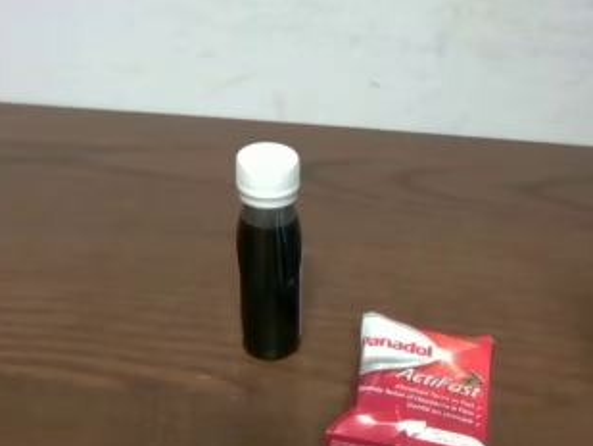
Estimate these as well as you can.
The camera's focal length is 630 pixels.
Prompt: To pass between the white cap at x=269, y=173 and the red Panadol packet at x=411, y=408 without going around either, which side of the white cap at x=269, y=173 should the fingers skim past, right or left?
Response: Right

Prompt: Suppose someone rolled the red Panadol packet at x=411, y=408 directly at the white cap at x=269, y=173. Would it head toward the left or right of the photo?
Response: Left

Prompt: Someone mistakenly called the bigger of these two the smaller one. Which did they call smaller, the white cap at x=269, y=173 or the red Panadol packet at x=411, y=408?
Response: The red Panadol packet

Prompt: If someone assumed the red Panadol packet at x=411, y=408 was exactly as large as the white cap at x=269, y=173, would they overestimate or underestimate the size of the red Panadol packet at x=411, y=408?
Response: Underestimate

Prompt: If you scatter-plot the objects' pixel coordinates on matplotlib's default y-up axes without inverting them, which of the white cap at x=269, y=173 or the red Panadol packet at x=411, y=408 is plotted lower?
Response: The white cap

